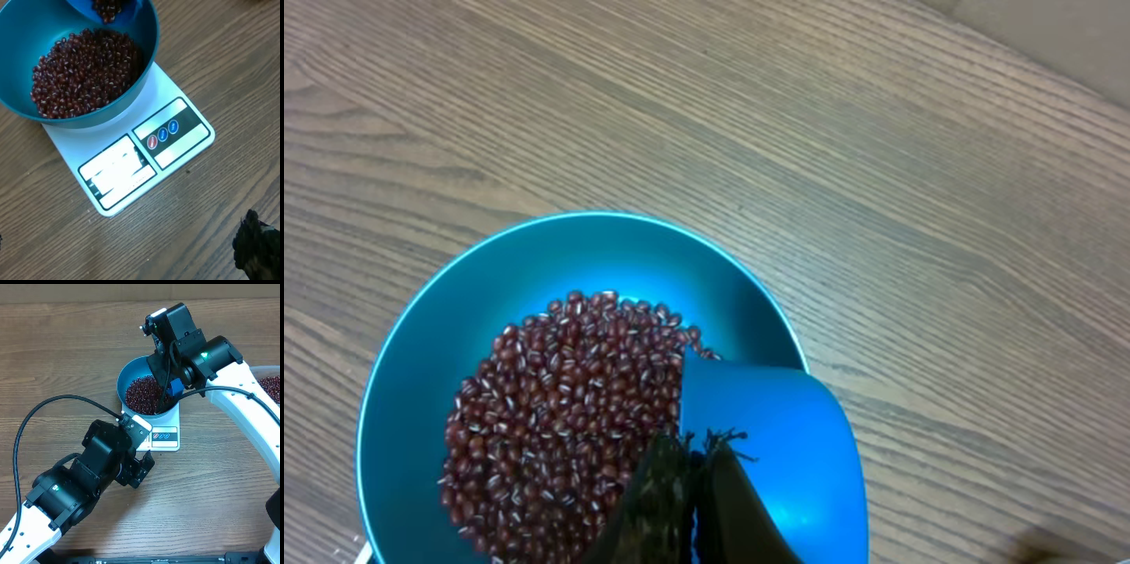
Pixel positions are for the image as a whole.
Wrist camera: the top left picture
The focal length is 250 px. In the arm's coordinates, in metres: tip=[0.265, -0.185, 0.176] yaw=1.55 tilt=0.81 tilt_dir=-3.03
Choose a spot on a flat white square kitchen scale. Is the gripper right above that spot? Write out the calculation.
Flat white square kitchen scale: pixel (129, 166)
Spot straight below the gripper: (144, 231)
Error right in the image ≈ -0.013 m
Error up in the image ≈ 0.066 m
Image right, in the arm's axes = (cos(yaw), sin(yaw)) = (cos(1.55), sin(1.55)) = (0.021, 1.000)
Image up, in the arm's axes = (-sin(yaw), cos(yaw)) = (-1.000, 0.021)
Move = error right · image right + error up · image up = -0.013 · (0.021, 1.000) + 0.066 · (-1.000, 0.021) = (-0.066, -0.012) m
Goal = tip + move = (0.265, -0.185) + (-0.066, -0.012) = (0.199, -0.197) m
Distance to move = √((-0.066)² + (-0.012)²) = 0.067 m
Lined up (within 0.02 m)? 0.067 ≥ 0.02, so no
